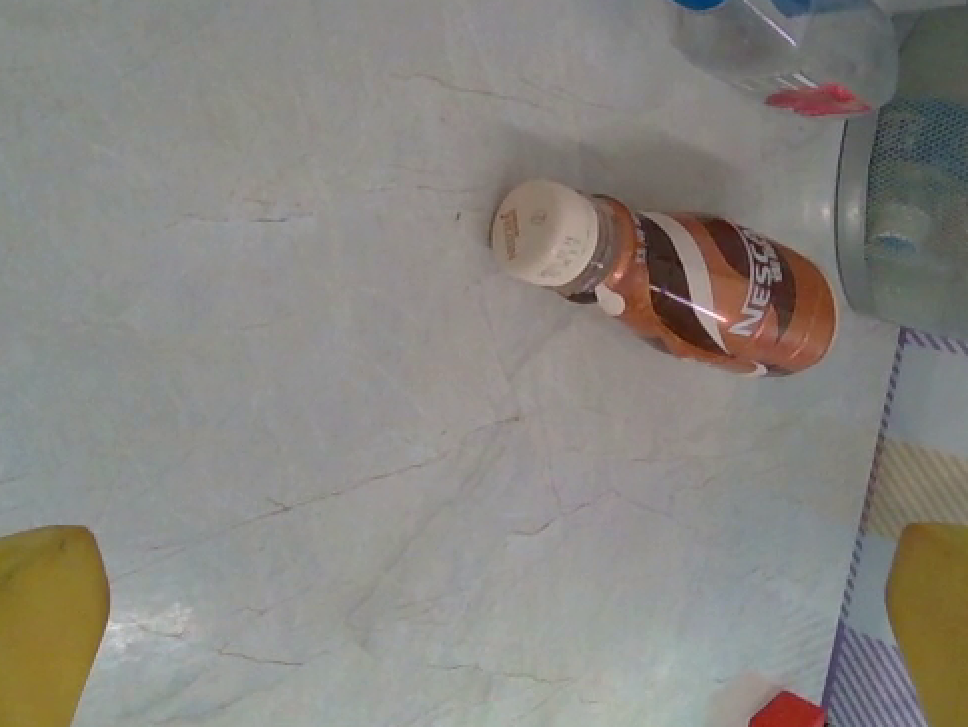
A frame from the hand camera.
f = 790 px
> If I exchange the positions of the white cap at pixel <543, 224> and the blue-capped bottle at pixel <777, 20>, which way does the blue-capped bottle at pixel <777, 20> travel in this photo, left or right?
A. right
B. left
B
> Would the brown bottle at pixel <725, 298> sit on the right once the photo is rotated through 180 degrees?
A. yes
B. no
B
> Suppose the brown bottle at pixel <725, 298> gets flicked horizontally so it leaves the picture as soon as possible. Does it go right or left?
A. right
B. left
A
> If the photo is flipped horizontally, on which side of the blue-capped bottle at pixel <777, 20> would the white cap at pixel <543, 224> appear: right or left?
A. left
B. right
B
